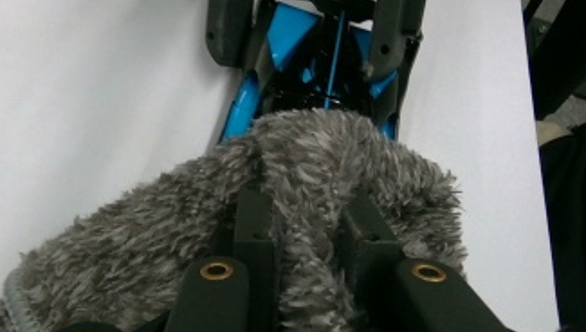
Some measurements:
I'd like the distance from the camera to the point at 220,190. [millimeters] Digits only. 90
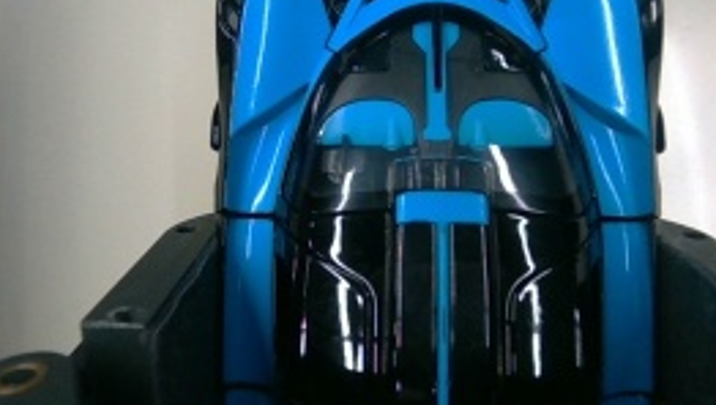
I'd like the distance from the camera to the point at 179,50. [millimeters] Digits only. 242
